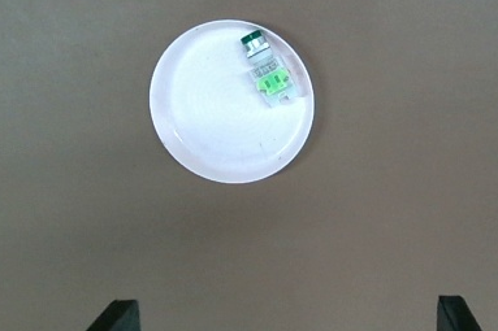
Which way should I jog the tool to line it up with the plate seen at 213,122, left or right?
Left
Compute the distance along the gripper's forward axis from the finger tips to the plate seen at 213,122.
42.1 cm
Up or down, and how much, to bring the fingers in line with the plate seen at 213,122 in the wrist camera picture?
2.1 cm up
